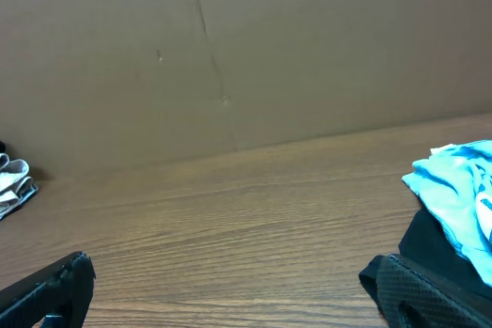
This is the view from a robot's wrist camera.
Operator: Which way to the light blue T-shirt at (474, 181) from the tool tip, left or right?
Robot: right
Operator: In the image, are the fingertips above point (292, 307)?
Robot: yes
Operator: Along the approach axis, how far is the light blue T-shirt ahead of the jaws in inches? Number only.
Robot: 8.6
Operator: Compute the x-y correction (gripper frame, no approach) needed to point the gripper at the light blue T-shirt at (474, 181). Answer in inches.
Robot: right 10.3, down 3.5
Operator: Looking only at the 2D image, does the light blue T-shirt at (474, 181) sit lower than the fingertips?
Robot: no
